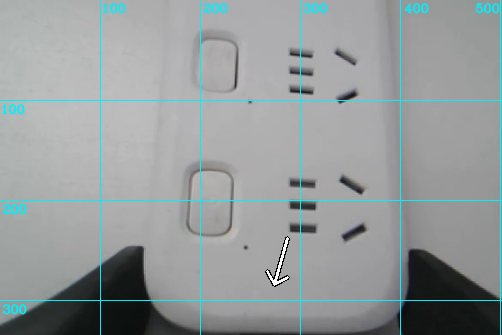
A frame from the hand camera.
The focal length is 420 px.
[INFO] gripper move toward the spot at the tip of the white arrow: left: 0.1 cm, up: 1.8 cm, back: 1.9 cm
